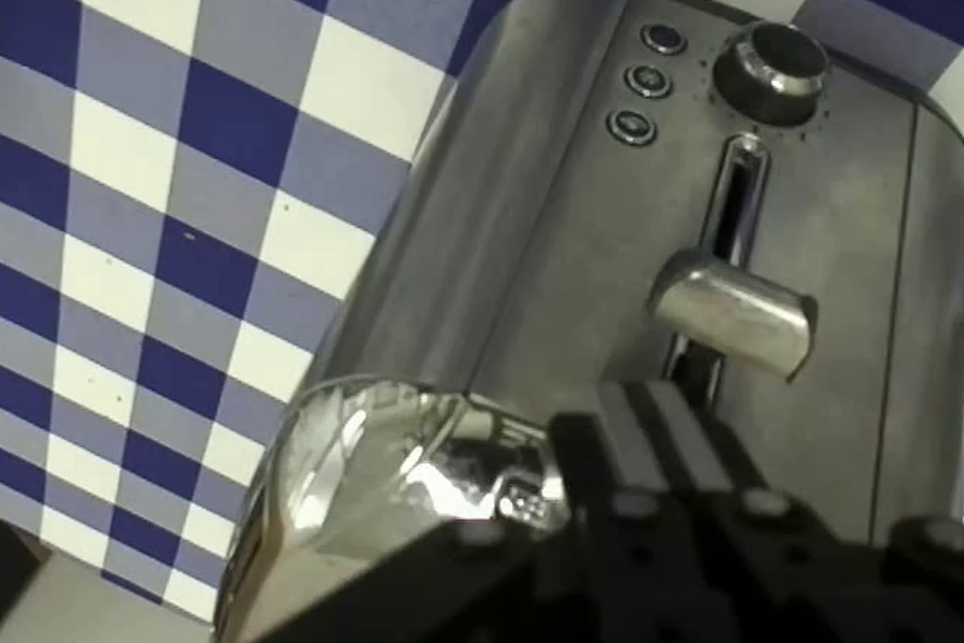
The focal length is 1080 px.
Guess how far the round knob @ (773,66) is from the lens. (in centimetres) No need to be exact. approx. 26 cm
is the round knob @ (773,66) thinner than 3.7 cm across yes
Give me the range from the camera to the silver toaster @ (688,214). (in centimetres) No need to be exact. approx. 25 cm
